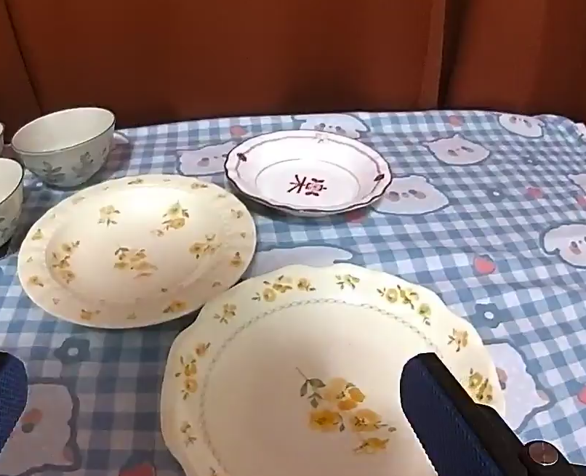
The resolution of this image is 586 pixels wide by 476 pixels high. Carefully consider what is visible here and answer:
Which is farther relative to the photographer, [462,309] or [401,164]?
[401,164]

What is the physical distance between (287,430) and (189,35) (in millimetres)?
501

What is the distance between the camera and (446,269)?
399 millimetres

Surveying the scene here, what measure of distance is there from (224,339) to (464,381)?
167 mm

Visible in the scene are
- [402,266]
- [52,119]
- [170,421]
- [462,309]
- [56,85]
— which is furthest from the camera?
[56,85]

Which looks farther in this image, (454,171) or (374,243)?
(454,171)

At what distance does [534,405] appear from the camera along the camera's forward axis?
11.25 inches

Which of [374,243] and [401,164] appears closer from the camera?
[374,243]

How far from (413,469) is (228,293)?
175 mm

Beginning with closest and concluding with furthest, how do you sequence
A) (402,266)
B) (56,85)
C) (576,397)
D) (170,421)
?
(170,421), (576,397), (402,266), (56,85)

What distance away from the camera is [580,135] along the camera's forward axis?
660mm

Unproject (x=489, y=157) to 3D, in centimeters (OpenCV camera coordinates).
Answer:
(28.6, -11.2, 59.3)

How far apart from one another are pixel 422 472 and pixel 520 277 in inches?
9.21

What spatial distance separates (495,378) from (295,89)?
0.499 metres

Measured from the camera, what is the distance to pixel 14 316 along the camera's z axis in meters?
0.320

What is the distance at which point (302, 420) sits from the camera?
0.269 metres

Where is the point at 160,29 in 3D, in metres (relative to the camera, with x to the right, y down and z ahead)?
(-0.167, -0.278, 0.529)

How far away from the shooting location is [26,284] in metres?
0.305

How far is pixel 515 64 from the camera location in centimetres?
65.3

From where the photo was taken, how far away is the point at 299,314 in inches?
12.94

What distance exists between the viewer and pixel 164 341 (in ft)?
1.046

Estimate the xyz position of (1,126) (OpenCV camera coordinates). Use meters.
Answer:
(-0.363, -0.143, 0.465)

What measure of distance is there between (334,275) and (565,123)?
2.061 ft
